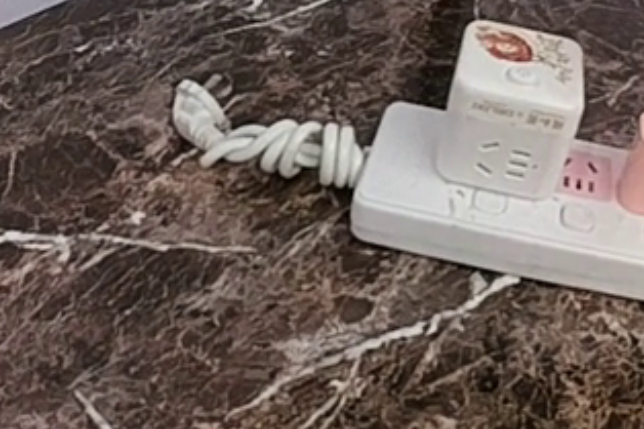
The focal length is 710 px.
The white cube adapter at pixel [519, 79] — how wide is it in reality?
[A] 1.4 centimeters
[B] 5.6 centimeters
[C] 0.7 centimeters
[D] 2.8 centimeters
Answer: B
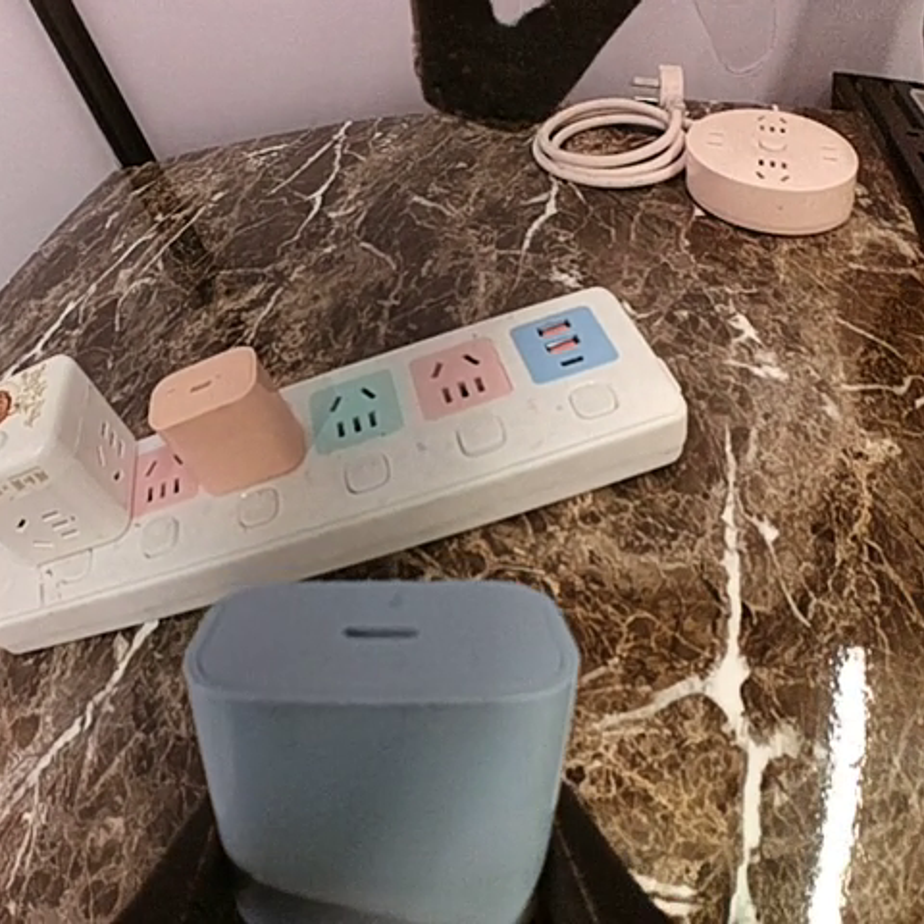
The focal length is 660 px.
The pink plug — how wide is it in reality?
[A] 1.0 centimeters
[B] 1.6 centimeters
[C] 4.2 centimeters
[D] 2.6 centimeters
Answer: C
